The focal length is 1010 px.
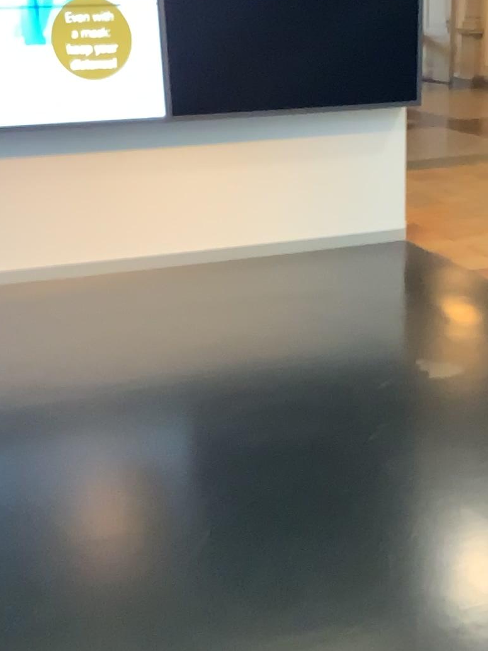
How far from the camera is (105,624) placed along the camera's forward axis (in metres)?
2.59

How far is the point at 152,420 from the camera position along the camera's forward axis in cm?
385

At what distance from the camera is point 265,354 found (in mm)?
4509

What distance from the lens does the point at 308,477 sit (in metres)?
3.33

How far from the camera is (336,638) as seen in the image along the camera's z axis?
2.48 meters

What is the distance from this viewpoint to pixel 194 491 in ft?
10.8

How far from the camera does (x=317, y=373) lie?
4.25m

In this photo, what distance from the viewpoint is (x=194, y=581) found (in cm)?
276
